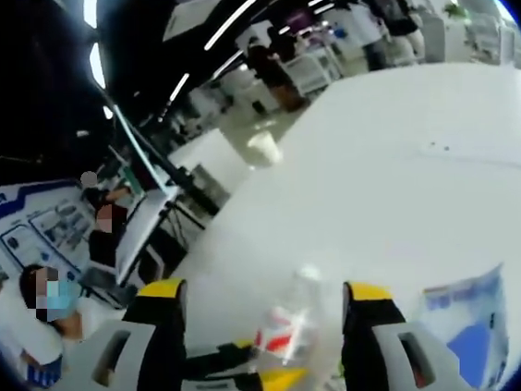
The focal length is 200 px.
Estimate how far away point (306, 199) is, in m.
0.37
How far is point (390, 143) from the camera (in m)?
0.32
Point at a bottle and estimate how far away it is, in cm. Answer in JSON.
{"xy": [285, 340], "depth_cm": 15.6}
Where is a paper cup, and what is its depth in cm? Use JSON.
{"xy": [263, 141], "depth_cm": 51.2}
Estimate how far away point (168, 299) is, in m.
0.08
